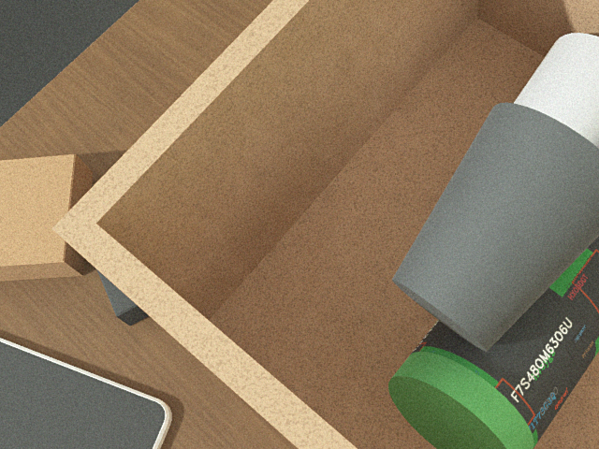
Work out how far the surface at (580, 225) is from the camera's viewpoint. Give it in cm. 29.9 cm
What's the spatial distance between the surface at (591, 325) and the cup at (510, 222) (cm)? 8.6 cm
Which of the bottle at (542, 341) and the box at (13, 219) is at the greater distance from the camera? the box
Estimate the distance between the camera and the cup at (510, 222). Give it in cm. 29.6 cm
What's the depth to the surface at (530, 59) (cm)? 50.5 cm
